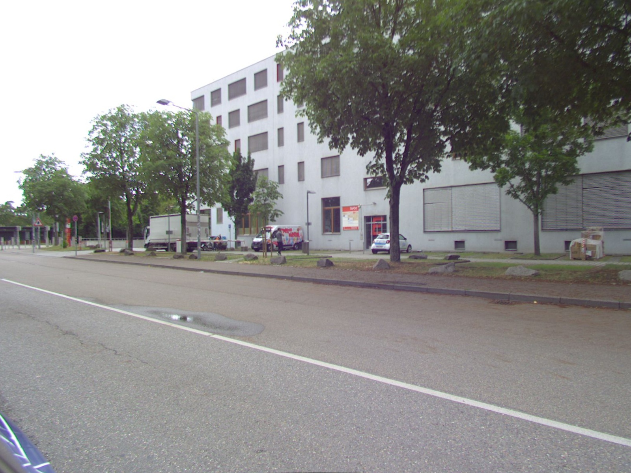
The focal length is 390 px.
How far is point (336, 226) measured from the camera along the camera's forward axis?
40.3 metres

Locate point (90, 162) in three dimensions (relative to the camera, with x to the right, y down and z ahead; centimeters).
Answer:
(-1684, -534, 2972)

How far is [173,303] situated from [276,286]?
11.1ft

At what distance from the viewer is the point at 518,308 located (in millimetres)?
7833

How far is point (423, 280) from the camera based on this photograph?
11.7m

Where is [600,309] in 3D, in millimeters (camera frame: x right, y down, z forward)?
(5492, 1360, 7490)

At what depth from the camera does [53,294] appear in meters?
11.2

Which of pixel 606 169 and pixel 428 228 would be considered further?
pixel 428 228

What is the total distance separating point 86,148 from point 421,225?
26792 millimetres

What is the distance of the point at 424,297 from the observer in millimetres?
9333

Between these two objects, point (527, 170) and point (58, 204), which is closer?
point (527, 170)

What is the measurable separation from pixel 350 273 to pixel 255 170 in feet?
108

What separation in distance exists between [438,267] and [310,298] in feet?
20.8

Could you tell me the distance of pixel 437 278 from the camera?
12.0m

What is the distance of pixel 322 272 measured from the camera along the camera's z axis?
47.6 feet

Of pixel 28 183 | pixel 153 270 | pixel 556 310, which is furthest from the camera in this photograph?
pixel 28 183

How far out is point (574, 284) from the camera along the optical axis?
9.82m

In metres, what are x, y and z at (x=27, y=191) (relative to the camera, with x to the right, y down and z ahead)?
(-28.57, -4.30, 39.50)

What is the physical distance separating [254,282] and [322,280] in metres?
2.28

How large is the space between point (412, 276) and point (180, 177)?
17604 millimetres

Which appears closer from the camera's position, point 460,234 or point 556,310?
point 556,310

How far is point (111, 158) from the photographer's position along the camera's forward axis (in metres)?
31.7

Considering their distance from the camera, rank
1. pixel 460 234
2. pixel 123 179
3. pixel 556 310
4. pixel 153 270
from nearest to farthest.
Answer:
1. pixel 556 310
2. pixel 153 270
3. pixel 460 234
4. pixel 123 179
